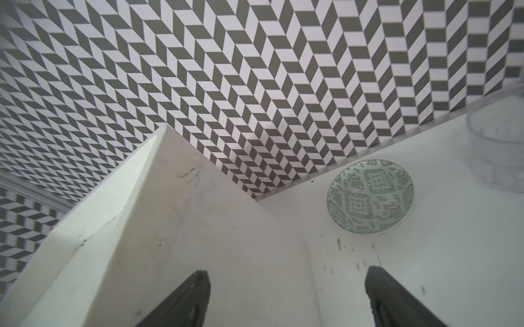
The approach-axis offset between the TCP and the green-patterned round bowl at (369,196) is 19.1 centimeters.
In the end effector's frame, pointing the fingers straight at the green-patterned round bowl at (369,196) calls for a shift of 15.7 centimeters right and 8.6 centimeters down.
